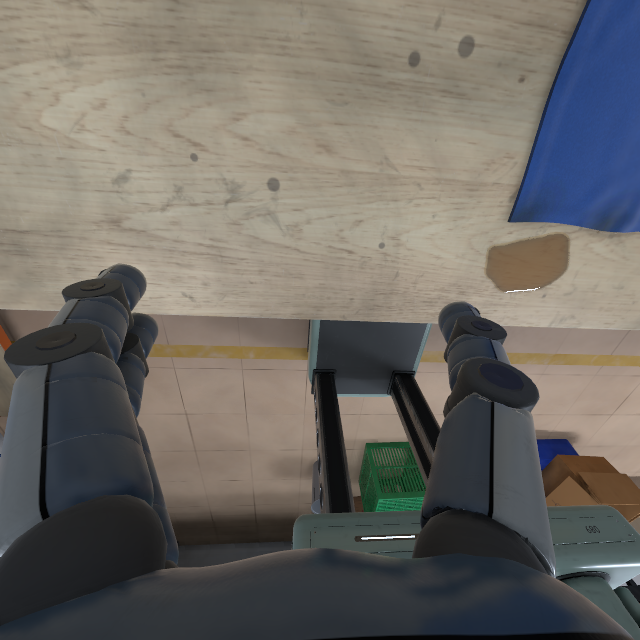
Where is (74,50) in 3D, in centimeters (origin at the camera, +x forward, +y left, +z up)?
(21.5, 19.3, 21.2)

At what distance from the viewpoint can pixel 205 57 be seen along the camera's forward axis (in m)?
0.222

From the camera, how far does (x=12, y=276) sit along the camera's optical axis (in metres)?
0.302

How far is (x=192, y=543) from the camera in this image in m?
2.437

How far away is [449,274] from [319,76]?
9.49 inches

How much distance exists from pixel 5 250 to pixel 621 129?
0.631m

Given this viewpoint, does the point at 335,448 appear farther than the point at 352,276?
Yes

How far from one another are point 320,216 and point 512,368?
247 millimetres

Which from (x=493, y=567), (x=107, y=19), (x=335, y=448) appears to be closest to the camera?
(x=493, y=567)

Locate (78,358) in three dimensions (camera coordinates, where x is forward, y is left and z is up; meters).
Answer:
(0.060, 0.053, -0.008)

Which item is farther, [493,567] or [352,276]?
[352,276]

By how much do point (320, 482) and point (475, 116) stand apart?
0.893m

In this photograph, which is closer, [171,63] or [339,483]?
[171,63]

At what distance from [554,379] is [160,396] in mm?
2320

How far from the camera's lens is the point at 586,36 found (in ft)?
0.742

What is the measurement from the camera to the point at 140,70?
22.4cm

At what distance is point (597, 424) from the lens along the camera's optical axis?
6.283 feet

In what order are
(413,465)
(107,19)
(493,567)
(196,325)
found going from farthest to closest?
1. (413,465)
2. (196,325)
3. (107,19)
4. (493,567)

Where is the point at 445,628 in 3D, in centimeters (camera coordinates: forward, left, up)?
(2.6, -1.2, -3.0)

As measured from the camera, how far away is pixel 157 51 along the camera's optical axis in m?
0.219

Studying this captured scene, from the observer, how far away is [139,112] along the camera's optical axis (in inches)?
9.34

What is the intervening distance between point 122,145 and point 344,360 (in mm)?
999

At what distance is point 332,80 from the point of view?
9.23 inches
